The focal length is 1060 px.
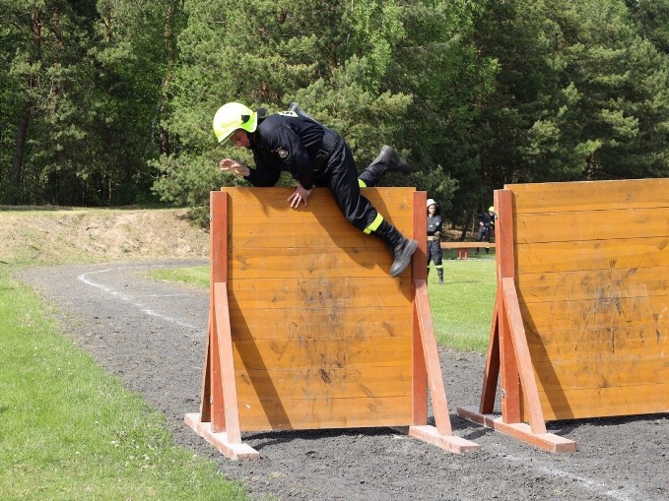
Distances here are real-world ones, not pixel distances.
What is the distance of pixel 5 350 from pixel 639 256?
327 inches

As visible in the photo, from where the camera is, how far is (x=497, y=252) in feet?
29.2

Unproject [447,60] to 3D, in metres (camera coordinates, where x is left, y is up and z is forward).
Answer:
(-5.89, 9.89, 55.06)

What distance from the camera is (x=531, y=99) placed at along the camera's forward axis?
6550cm

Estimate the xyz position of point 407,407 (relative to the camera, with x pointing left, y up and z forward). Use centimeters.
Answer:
(-61, -133, 891)

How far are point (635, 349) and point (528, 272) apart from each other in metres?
1.21

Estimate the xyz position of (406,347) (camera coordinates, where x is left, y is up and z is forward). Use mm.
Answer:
(-608, -824, 8944)

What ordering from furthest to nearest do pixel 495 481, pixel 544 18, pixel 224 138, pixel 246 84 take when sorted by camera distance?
1. pixel 544 18
2. pixel 246 84
3. pixel 224 138
4. pixel 495 481

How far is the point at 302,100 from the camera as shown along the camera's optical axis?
44.5 meters

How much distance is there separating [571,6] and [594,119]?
7815 mm

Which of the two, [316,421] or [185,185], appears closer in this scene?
[316,421]

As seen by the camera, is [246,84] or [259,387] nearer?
[259,387]

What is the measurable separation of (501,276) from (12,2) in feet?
164

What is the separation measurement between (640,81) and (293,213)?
70.7 m

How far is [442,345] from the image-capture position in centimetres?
1473

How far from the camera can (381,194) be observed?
8.89 metres

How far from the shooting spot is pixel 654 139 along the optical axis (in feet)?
250

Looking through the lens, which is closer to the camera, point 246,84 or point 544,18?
point 246,84

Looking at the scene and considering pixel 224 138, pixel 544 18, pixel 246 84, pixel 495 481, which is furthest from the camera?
pixel 544 18

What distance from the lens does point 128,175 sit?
70244 millimetres

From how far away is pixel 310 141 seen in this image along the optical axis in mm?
8655

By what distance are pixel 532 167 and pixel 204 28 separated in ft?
71.6

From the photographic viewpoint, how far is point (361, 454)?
26.5ft
